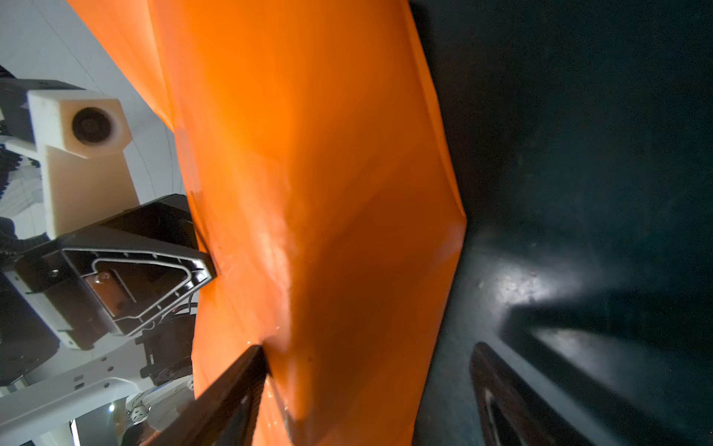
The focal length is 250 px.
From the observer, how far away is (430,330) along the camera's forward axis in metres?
0.116

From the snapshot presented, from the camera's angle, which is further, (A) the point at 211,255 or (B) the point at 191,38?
(A) the point at 211,255

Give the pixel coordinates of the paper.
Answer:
(328, 193)

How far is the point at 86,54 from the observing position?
1.536 feet

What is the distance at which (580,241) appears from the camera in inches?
2.99

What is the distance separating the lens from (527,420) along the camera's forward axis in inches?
2.53

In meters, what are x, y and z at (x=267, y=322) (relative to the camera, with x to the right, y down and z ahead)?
(-0.033, 0.034, 0.084)

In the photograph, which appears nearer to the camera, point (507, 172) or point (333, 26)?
point (333, 26)

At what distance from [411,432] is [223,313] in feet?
0.412

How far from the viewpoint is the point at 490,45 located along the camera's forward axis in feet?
0.276

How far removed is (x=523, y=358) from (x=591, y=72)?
9.2 cm

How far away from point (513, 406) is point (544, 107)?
3.20 inches

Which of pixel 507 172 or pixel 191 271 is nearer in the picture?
pixel 507 172

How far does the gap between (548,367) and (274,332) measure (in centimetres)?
9.7

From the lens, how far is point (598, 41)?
2.57 inches

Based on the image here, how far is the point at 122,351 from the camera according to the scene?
0.350 meters

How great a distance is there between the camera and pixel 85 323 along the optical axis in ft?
0.479

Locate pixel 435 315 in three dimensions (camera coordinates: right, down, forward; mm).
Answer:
(32, 43, 113)
